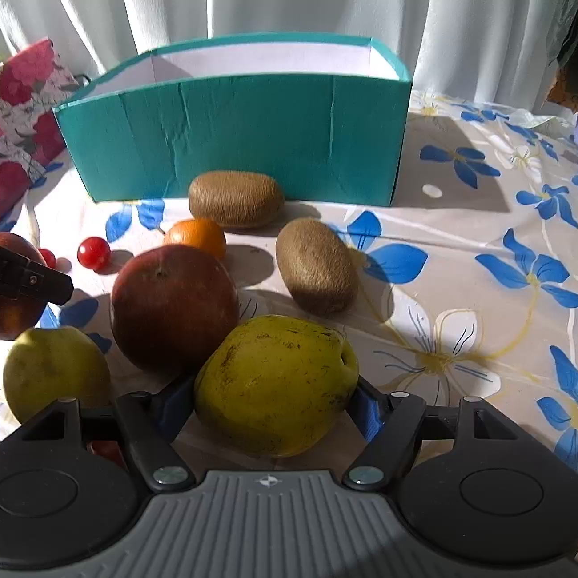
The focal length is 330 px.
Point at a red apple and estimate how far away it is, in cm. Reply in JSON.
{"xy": [174, 298], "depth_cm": 14.6}
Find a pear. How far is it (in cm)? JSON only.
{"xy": [47, 364], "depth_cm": 12.7}
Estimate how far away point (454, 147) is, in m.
0.32
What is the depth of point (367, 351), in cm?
18.2
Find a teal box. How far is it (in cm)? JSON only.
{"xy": [312, 111], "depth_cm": 19.8}
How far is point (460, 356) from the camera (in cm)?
17.4
